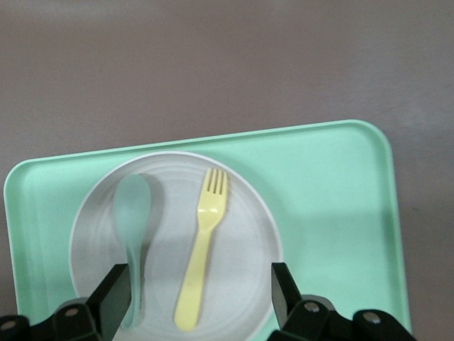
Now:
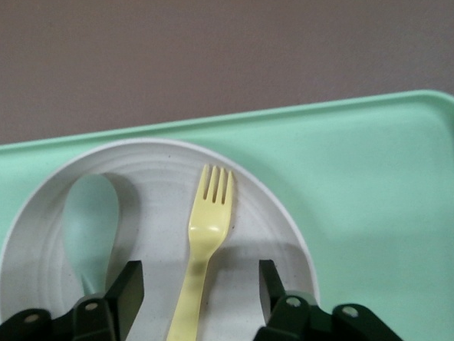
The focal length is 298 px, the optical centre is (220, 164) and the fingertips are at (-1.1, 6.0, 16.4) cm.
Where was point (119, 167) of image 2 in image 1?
[150, 170]
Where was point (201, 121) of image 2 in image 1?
[206, 139]
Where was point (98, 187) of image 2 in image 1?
[137, 183]
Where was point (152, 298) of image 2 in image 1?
[172, 259]
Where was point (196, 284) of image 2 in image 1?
[202, 249]
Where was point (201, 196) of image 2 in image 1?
[206, 189]
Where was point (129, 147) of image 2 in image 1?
[157, 156]
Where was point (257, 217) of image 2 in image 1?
[243, 203]
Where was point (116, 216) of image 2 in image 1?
[149, 203]
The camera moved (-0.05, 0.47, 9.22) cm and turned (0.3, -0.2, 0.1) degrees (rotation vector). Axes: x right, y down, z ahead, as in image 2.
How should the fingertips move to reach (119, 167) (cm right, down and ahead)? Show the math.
Same point in image 1: (150, 170)
Lens distortion: small
Corrected for the turn = (150, 170) rotated by (-0.3, 0.2, -0.1) degrees = (151, 172)
Shift in x = 151 - 119 = 32 px
Pixels from centre = 151 - 220 = -69 px
Depth = (focal length * move right - pixels from centre * move ahead) / shift = (298 * (-0.05) - (-69) * 9.22) / 32 = (-14.9 - (-636.18)) / 32 = 621.28 / 32 = 19.4 cm
Right of the camera = (x - centre x) * depth / focal length = (119 - 220) * 19.4 / 298 = -6.6 cm
Down from the camera = (y - centre y) * depth / focal length = (167 - 164) * 19.4 / 298 = 0.2 cm
From the fingertips = (right, down, depth) - fingertips = (-6.6, 0.2, 19.4) - (-1.1, 6.0, 16.4) = (-5.5, -5.8, 3.0) cm
Is that point where the fingertips would close? no
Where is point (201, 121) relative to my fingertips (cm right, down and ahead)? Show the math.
Same point in image 1: (206, 139)
Lens distortion: small, but the shift is too small to rely on once the turn is undone
Depth ~ 19.1 cm
Right of the camera = (x - centre x) * depth / focal length = (201 - 220) * 19.1 / 298 = -1.2 cm
Down from the camera = (y - centre y) * depth / focal length = (121 - 164) * 19.1 / 298 = -2.8 cm
From the fingertips = (right, down, depth) - fingertips = (-1.2, -2.8, 19.1) - (-1.1, 6.0, 16.4) = (-0.1, -8.8, 2.7) cm
Is that point where the fingertips would close? no
